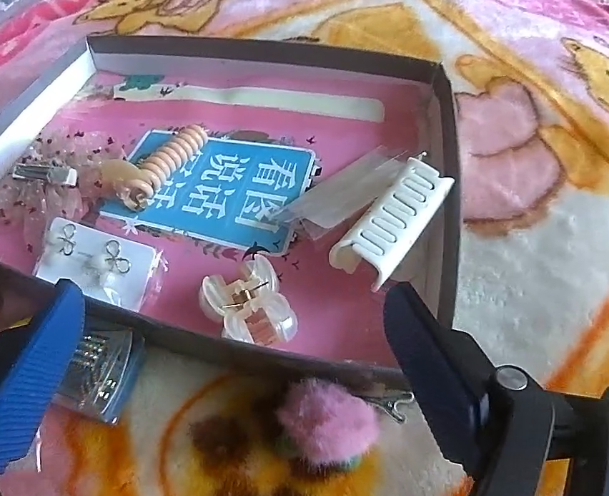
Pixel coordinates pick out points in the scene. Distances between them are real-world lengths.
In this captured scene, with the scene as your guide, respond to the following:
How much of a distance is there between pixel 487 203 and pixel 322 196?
4.14 inches

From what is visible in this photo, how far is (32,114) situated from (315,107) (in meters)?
0.219

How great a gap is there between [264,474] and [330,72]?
0.267 m

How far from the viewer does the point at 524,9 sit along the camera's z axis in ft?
1.459

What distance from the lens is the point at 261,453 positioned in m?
0.172

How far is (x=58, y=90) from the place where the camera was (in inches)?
11.86

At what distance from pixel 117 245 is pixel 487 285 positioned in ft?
0.637

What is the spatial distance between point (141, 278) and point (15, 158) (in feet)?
0.556

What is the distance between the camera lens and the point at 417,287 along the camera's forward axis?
21.8 cm

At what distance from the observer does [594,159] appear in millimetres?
276

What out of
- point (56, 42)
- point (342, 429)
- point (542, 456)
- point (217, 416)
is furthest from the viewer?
point (56, 42)

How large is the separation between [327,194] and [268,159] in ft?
0.178

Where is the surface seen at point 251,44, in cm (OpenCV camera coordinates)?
(-3.8, -15.3, 30.5)

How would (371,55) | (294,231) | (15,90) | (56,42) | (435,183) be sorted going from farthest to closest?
(56,42), (15,90), (371,55), (294,231), (435,183)

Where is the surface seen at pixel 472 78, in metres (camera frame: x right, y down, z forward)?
(0.150, -0.138, 0.340)

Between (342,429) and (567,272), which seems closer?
(342,429)

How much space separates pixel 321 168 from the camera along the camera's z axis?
0.268 meters

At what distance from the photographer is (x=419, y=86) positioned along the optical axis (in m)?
0.299

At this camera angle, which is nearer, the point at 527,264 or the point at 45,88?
the point at 527,264

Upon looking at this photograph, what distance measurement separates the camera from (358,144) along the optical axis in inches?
11.18

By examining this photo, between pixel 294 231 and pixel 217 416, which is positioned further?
pixel 294 231

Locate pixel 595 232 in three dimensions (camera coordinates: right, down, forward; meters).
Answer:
(0.186, -0.001, 0.236)

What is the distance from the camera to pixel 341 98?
311mm
